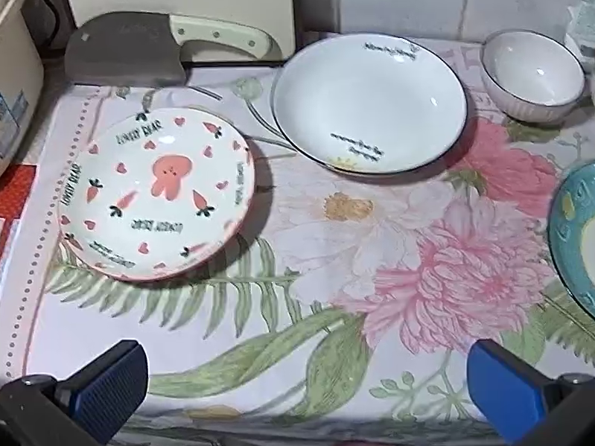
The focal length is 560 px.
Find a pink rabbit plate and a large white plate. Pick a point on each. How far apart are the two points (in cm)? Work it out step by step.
Pink rabbit plate: at (158, 194), depth ≈ 54.8 cm
Large white plate: at (371, 112), depth ≈ 58.9 cm
Offset in the image plane ≈ 23.6 cm
Depth offset = 58.9 - 54.8 = 4.1 cm
Total distance = sqrt(offset in the image plane^2 + depth offset^2) = sqrt(23.6^2 + 4.1^2) = 24.0 cm
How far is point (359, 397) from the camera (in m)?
0.44
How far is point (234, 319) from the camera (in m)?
0.48
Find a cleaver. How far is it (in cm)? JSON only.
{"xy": [147, 45], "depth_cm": 60.0}
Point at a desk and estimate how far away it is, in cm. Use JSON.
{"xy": [371, 235], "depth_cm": 51.5}
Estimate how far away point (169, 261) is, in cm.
50.5
